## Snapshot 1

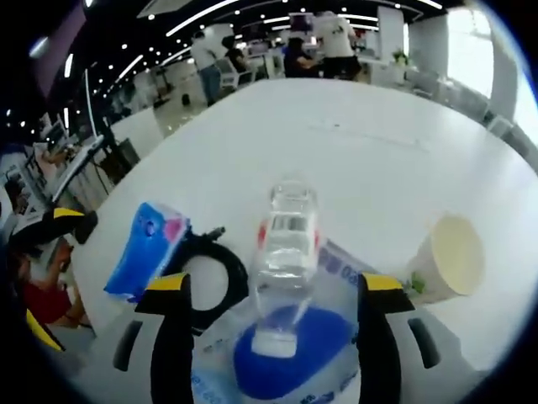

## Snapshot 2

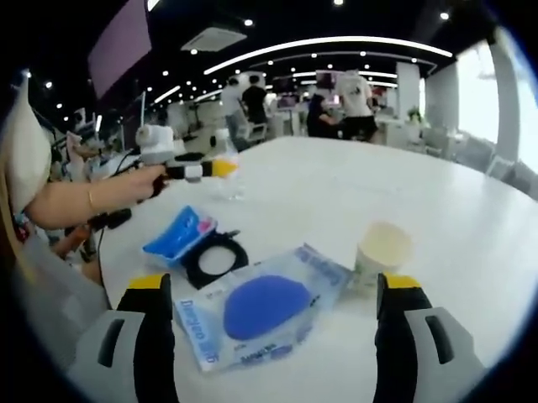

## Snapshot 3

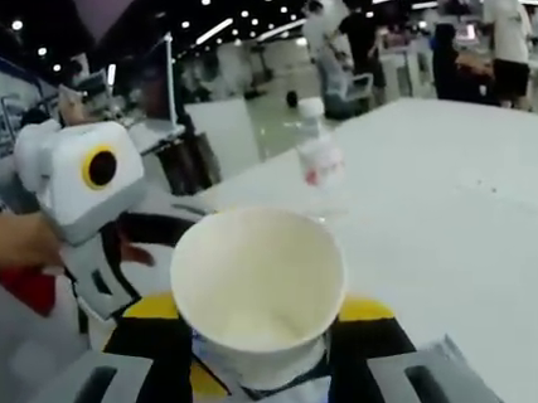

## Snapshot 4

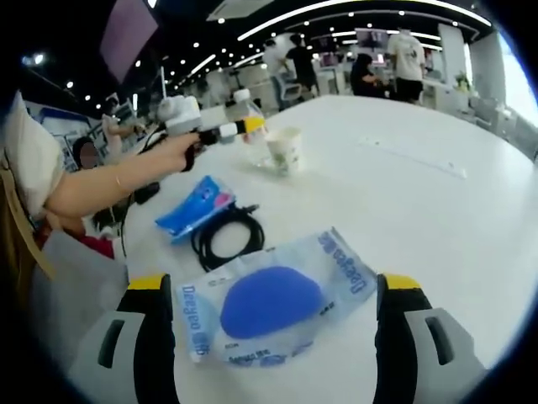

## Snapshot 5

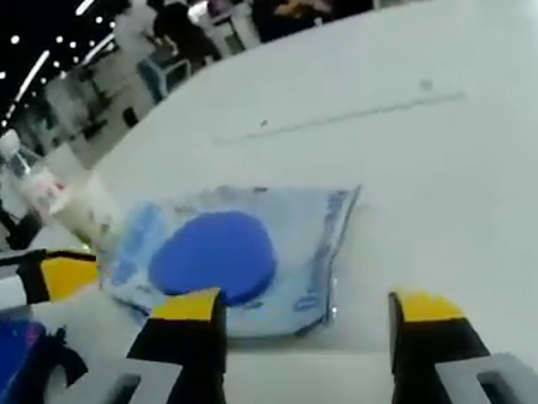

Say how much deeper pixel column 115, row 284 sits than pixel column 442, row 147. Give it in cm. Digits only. 3.8
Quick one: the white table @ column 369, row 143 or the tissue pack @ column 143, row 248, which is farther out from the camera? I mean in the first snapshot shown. white table
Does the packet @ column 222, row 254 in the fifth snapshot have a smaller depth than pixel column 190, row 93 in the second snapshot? yes
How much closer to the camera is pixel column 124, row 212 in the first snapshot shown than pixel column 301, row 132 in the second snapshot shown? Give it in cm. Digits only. 343.8
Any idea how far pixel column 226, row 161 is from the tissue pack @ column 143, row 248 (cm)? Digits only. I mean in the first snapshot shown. 21.4
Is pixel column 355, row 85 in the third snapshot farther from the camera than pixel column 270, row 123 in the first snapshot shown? yes
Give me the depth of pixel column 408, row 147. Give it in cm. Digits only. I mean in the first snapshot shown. 27.6
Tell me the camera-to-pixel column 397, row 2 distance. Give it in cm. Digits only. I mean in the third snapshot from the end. 234.0
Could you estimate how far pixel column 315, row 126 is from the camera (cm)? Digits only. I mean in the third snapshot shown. 32.7
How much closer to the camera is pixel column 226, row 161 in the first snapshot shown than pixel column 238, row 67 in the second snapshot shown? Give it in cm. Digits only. 379.9
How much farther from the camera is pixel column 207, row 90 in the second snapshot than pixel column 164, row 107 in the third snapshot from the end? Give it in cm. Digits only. 362.9
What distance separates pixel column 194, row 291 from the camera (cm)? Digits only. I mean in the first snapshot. 16.4
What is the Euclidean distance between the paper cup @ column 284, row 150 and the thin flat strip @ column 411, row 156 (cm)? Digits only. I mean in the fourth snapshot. 28.5
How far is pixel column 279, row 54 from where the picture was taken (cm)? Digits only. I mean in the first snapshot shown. 273.9
